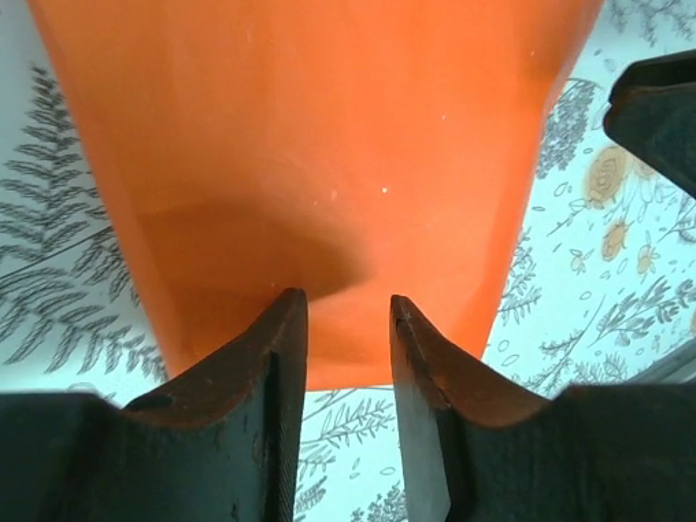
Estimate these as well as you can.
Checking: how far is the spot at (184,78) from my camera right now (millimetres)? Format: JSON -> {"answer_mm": 131}
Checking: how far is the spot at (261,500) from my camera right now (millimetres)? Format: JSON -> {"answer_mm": 75}
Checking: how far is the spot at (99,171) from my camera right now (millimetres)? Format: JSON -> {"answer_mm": 132}
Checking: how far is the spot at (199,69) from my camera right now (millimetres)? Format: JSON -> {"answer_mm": 133}
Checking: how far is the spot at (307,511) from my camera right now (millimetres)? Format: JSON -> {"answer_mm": 210}
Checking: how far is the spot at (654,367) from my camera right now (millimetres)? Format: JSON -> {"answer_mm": 343}
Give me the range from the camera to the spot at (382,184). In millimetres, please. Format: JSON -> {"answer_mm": 172}
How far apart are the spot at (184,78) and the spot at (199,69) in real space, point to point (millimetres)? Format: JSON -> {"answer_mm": 5}
